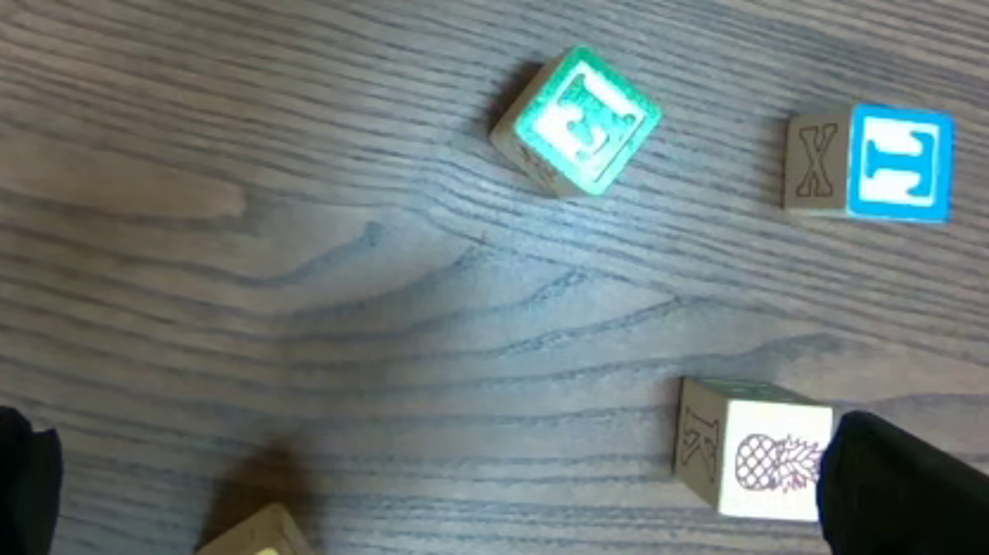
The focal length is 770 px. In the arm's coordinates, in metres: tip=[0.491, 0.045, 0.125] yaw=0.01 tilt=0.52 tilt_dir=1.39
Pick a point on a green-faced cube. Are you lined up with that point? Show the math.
Green-faced cube: pixel (582, 119)
Spot straight below the gripper: (360, 325)
Offset right in the image ~ 0.056 m
Offset up in the image ~ 0.057 m
Image right, in the arm's axes = (cos(yaw), sin(yaw)) = (cos(0.01), sin(0.01)) = (1.000, 0.010)
Image up, in the arm's axes = (-sin(yaw), cos(yaw)) = (-0.010, 1.000)
Move = offset right * image right + offset up * image up = 0.056 * (1.000, 0.010) + 0.057 * (-0.010, 1.000) = (0.055, 0.058) m
Target = tip + move = (0.491, 0.045) + (0.055, 0.058) = (0.546, 0.103) m
Length of the move = sqrt(0.055**2 + 0.058**2) = 0.080 m
Lined up (within 0.02 m)? 0.080 >= 0.02, so no
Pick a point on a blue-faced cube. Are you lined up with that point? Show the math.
Blue-faced cube: pixel (866, 152)
Spot straight below the gripper: (360, 325)
Offset right in the image ~ 0.136 m
Offset up in the image ~ 0.051 m
Image right, in the arm's axes = (cos(yaw), sin(yaw)) = (cos(0.01), sin(0.01)) = (1.000, 0.010)
Image up, in the arm's axes = (-sin(yaw), cos(yaw)) = (-0.010, 1.000)
Move = offset right * image right + offset up * image up = 0.136 * (1.000, 0.010) + 0.051 * (-0.010, 1.000) = (0.135, 0.052) m
Target = tip + move = (0.491, 0.045) + (0.135, 0.052) = (0.626, 0.097) m
Length of the move = sqrt(0.135**2 + 0.052**2) = 0.145 m
Lined up (within 0.02 m)? 0.145 >= 0.02, so no
